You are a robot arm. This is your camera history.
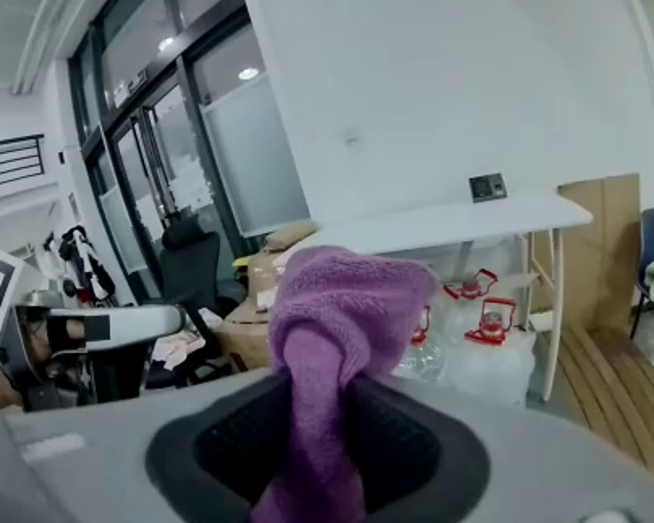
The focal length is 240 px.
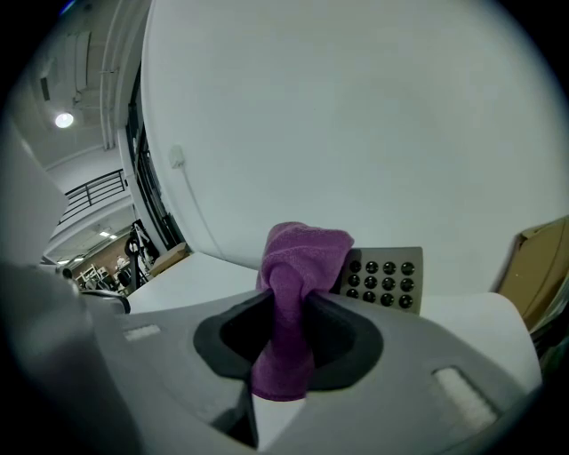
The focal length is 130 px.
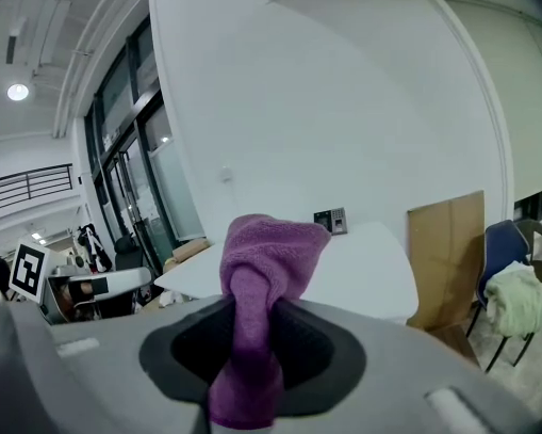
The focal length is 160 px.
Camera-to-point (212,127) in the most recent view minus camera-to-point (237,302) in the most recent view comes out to 37.6 inches.
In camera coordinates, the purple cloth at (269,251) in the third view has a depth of 4.2 inches.
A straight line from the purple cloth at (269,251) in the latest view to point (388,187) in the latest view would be 40.1 inches long.
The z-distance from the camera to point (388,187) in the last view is 33.0 inches.
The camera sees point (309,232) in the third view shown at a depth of 4.4 inches.
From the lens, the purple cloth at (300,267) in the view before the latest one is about 3.8 inches away.
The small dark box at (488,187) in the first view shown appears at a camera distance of 39.3 inches.
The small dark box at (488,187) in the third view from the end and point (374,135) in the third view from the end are 25.8 inches apart.
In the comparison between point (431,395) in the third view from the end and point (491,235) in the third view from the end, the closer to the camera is point (431,395) in the third view from the end.
